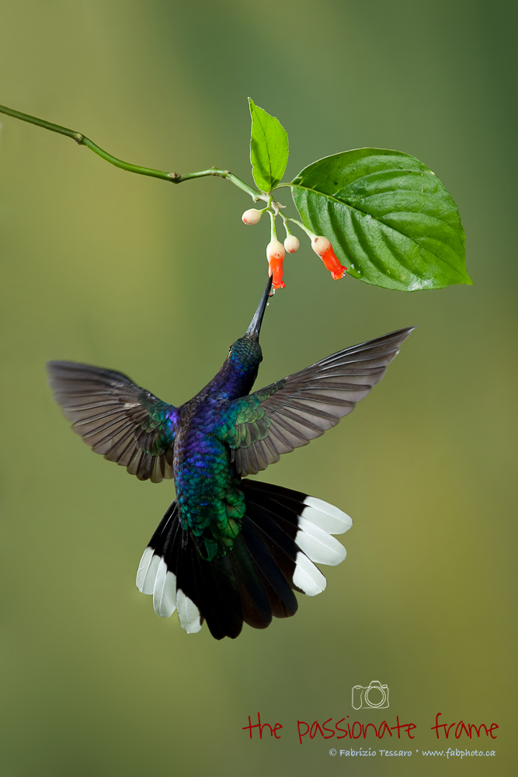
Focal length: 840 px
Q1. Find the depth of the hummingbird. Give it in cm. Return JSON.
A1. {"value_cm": 32.4}

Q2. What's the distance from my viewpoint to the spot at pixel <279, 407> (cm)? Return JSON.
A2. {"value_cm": 30.8}

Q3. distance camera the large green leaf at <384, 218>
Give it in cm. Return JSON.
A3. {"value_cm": 30.6}

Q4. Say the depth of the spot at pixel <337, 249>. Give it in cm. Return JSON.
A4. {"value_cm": 31.0}

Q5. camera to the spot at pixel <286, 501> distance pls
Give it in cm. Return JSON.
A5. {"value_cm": 34.5}

